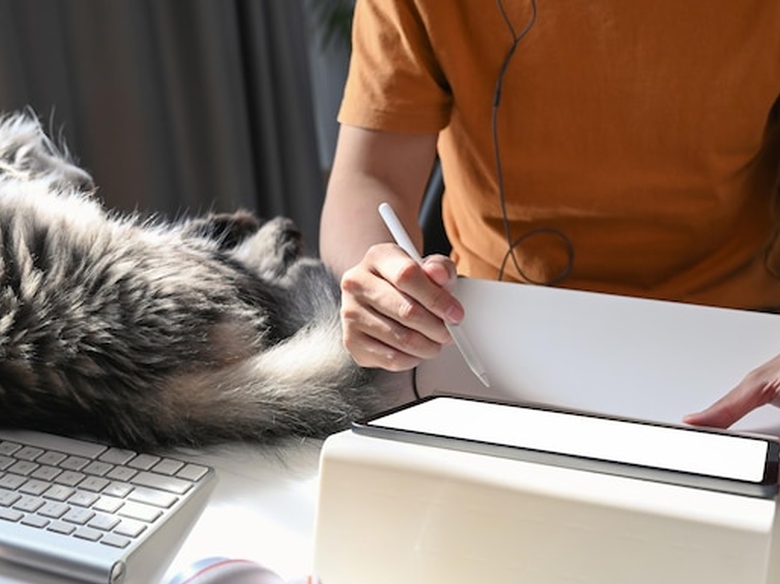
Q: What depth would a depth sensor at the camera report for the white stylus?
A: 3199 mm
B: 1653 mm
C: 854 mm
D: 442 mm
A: C
